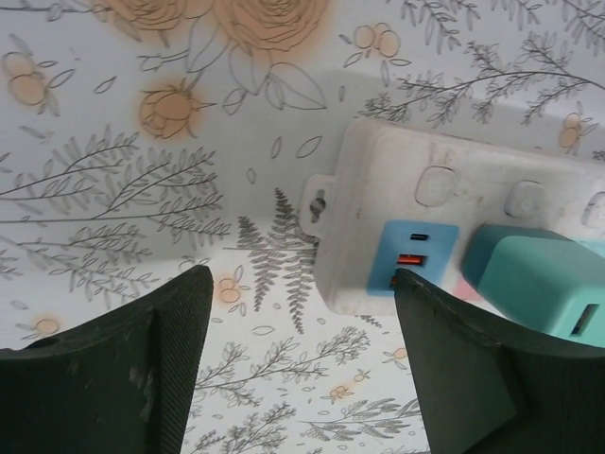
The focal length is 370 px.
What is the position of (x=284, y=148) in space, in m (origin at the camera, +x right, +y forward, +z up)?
(-0.006, 0.151, 0.032)

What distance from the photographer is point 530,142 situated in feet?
0.57

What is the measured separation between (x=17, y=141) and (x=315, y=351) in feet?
0.53

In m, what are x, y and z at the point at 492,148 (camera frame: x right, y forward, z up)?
(0.074, 0.140, 0.030)

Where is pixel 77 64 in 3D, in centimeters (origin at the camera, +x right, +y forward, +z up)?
(-7.5, 12.5, 5.5)

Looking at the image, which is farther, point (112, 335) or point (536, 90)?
point (536, 90)

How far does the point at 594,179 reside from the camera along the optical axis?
0.507 feet

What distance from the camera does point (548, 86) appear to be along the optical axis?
0.542ft

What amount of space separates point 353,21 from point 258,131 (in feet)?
0.18

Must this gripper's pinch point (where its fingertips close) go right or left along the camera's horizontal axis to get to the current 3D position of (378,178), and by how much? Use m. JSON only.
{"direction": "right", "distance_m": 0.027}

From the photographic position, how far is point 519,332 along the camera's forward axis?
8.1 cm

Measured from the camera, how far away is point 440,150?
133mm

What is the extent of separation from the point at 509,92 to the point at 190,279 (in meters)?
0.16

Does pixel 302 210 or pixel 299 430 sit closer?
pixel 302 210

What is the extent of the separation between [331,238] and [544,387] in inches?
4.00

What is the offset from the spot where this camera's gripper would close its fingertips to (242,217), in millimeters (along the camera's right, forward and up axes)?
(-25, 10, 23)

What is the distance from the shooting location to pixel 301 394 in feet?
0.68

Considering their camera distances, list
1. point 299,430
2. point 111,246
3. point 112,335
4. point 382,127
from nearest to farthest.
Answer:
point 112,335 → point 382,127 → point 111,246 → point 299,430

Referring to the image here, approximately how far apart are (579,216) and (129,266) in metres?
0.20

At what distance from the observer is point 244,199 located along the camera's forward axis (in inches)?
6.14

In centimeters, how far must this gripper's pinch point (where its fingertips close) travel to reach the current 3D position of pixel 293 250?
2.3

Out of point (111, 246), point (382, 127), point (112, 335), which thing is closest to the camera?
point (112, 335)

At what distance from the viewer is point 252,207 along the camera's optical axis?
0.16m

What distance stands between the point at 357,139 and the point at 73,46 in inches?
4.03

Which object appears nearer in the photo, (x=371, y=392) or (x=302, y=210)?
(x=302, y=210)

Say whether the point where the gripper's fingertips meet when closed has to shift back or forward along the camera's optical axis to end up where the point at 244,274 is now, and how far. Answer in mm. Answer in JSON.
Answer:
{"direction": "forward", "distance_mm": 21}

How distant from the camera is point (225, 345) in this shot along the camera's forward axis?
184 millimetres
